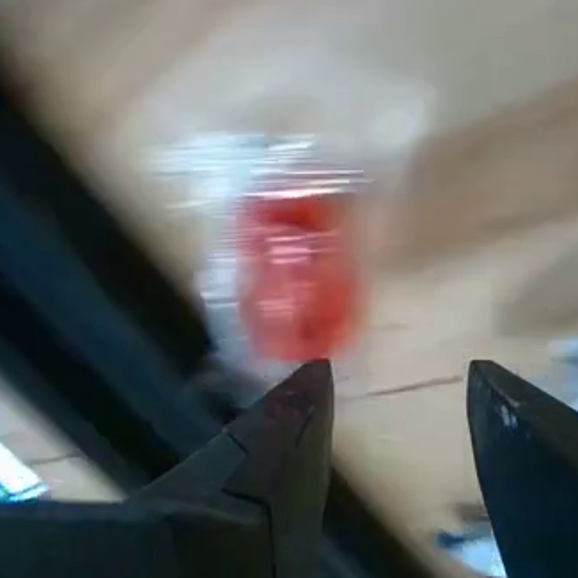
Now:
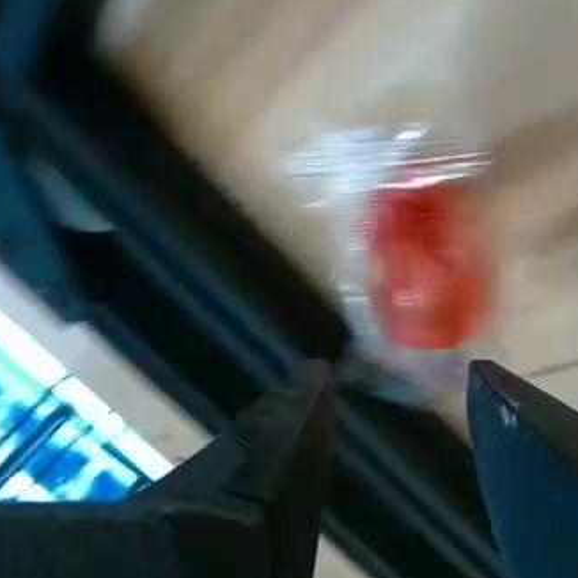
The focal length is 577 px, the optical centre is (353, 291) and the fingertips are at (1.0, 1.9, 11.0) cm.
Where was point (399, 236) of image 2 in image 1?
[272, 245]
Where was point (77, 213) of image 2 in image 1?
out of view
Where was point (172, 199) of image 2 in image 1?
[28, 183]
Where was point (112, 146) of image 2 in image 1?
out of view
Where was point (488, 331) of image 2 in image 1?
[357, 346]
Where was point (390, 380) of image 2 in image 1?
[252, 390]
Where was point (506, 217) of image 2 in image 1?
[379, 236]
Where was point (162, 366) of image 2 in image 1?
[14, 361]
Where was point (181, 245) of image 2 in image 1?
[37, 234]
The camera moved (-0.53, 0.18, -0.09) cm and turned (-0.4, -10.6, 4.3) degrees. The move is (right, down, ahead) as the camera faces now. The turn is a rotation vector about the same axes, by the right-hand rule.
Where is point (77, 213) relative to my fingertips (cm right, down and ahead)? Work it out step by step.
Same point in image 1: out of view, so can't triangulate
Depth by eye ≈ 14.4 cm
Right of the camera = (x − centre x) × depth / focal length = (77 − 353) × 14.4 / 577 = -6.9 cm
Down from the camera = (y − centre y) × depth / focal length = (213 − 291) × 14.4 / 577 = -1.9 cm
Offset = (right, down, depth) − fingertips = (-6.9, -1.9, 14.4) − (1.0, 1.9, 11.0) = (-7.9, -3.8, 3.4) cm
Between the fingers? no
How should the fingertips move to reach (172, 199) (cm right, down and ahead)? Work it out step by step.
Same point in image 1: (28, 183)
Lens distortion: small, but the shift is too small to rely on once the turn is undone
Depth by eye ≈ 13.5 cm
Right of the camera = (x − centre x) × depth / focal length = (172 − 353) × 13.5 / 577 = -4.2 cm
Down from the camera = (y − centre y) × depth / focal length = (199 − 291) × 13.5 / 577 = -2.2 cm
Offset = (right, down, depth) − fingertips = (-4.2, -2.2, 13.5) − (1.0, 1.9, 11.0) = (-5.2, -4.1, 2.5) cm
Between the fingers? no
